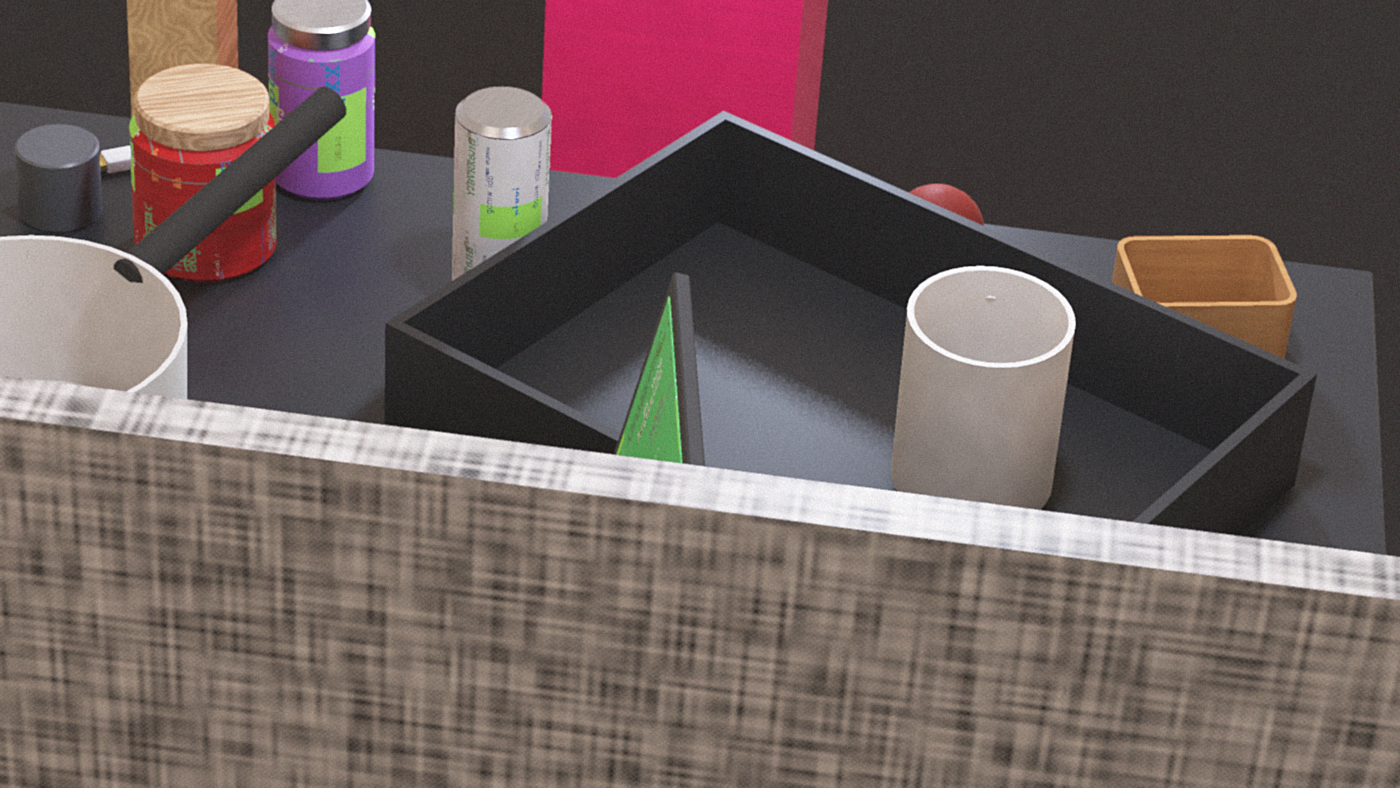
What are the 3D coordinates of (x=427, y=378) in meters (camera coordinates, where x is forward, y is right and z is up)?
(1.814, -0.145, 0.008)

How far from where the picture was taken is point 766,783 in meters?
1.03

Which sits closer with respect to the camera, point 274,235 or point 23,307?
point 23,307

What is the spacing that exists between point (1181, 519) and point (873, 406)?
0.22 metres

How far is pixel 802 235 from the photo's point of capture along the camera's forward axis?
6.598ft

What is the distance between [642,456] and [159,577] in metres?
0.61

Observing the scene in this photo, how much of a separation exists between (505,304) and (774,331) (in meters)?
0.17

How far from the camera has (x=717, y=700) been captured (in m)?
1.02

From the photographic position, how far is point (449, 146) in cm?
378.6

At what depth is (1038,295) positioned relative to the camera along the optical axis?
1803 millimetres

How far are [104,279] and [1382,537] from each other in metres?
0.70

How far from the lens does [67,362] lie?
1868mm

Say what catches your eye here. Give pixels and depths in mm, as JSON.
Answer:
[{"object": "can", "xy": [498, 172], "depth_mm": 1882}, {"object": "jar", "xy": [191, 152], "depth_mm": 1916}]

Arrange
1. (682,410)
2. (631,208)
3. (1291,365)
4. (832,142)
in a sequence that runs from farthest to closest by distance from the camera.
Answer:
(832,142)
(631,208)
(1291,365)
(682,410)

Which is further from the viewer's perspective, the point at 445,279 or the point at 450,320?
the point at 445,279

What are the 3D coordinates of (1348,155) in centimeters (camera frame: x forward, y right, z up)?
(388.9, 74.0, 27.2)

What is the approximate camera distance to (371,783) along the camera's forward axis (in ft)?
3.46

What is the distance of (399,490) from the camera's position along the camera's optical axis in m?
0.99
